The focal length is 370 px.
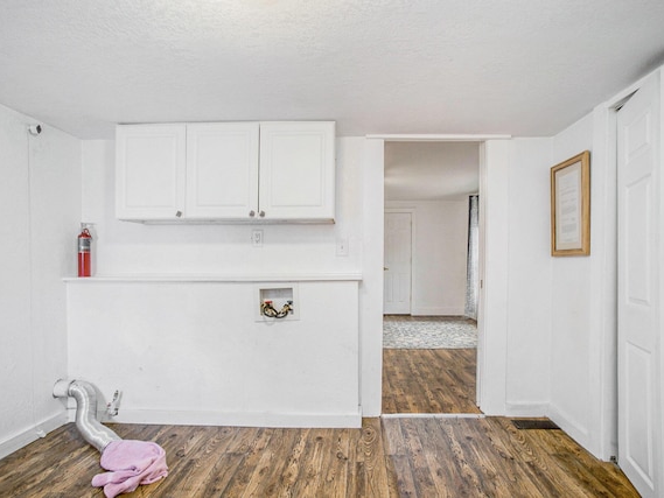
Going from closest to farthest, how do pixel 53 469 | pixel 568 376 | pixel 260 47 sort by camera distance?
pixel 260 47
pixel 53 469
pixel 568 376

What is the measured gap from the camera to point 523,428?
2.50 meters

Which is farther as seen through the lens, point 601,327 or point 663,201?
point 601,327

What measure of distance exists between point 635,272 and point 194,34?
236 cm

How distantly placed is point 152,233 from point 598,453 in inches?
129

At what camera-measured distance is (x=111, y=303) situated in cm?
262

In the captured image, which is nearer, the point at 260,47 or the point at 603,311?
the point at 260,47

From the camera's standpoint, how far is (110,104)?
217 centimetres

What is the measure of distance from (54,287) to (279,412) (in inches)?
70.1

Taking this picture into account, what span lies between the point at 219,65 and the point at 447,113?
1357mm

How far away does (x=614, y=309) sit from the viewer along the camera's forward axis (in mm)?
2121

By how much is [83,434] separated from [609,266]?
3.34 meters

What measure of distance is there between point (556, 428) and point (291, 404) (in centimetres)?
183

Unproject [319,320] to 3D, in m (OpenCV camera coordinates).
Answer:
(-0.09, 0.50, 2.57)

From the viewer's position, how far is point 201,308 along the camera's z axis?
2586 mm

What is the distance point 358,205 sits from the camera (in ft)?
8.99

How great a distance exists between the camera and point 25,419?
7.57 ft

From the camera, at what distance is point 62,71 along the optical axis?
1.79 meters

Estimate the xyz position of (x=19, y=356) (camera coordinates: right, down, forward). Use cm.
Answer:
(-194, 66, 228)

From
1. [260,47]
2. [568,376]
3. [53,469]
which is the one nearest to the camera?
[260,47]

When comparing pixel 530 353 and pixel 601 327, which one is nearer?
pixel 601 327

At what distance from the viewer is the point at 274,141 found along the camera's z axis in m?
2.43

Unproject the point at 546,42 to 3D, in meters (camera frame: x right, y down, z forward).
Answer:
(0.89, -0.86, 1.52)
